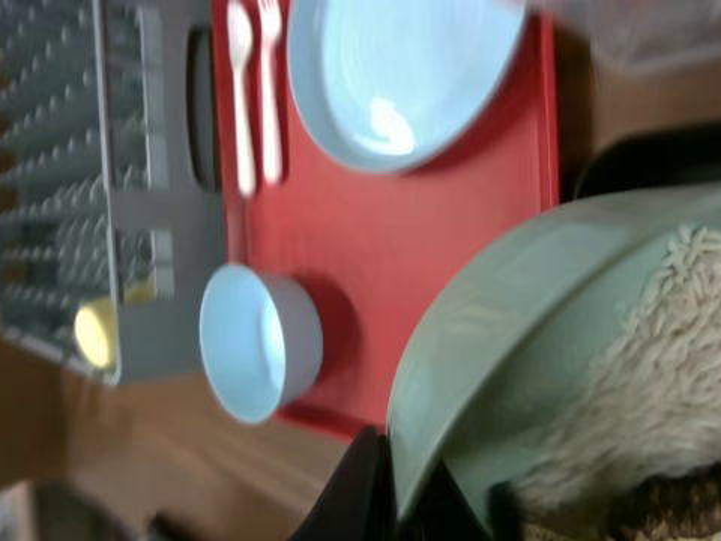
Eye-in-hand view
The spot at pixel x=550, y=248 lies at roughly 8 cm from the camera.
The distance of the spot at pixel x=452, y=21 from the spot at pixel x=265, y=30 is about 18 cm.
Between the spot at pixel x=452, y=21 and the spot at pixel x=669, y=364, the one that comes first in depth is the spot at pixel x=669, y=364.
The spot at pixel x=265, y=30 appears at a camera distance of 39 cm.
